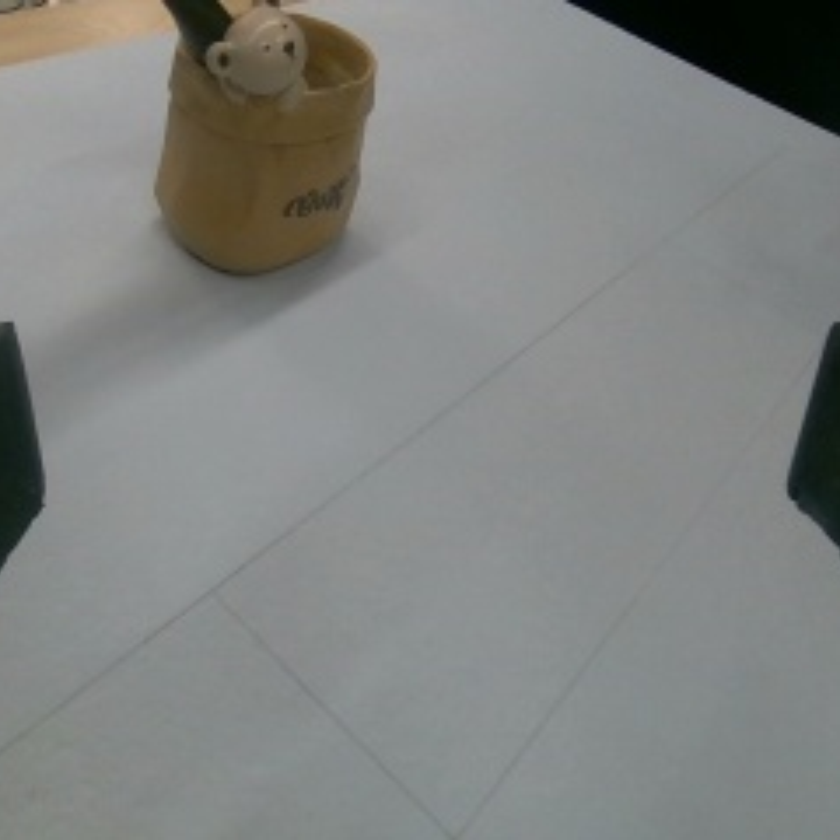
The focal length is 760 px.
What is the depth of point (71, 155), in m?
0.350
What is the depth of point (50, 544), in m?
0.222
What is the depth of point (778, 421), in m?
0.318
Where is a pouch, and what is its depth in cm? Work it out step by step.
Pixel: (264, 159)
Edge pixels: (169, 132), (357, 155)
Size in the image = √((357 − 169)² + (155 − 132)²) = 189 px
Physical size ≈ 7.2 cm
Distance = focal length × physical size ÷ size in the image = 760 × 7.2 ÷ 189 = 29.0 cm
